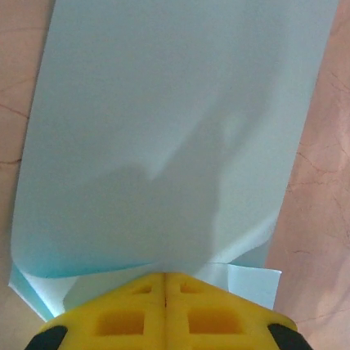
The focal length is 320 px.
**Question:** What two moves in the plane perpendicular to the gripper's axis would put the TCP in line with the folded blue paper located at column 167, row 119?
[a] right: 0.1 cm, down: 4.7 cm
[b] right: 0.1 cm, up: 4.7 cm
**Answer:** [b]

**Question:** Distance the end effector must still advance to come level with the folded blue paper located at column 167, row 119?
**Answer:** 1.5 cm.

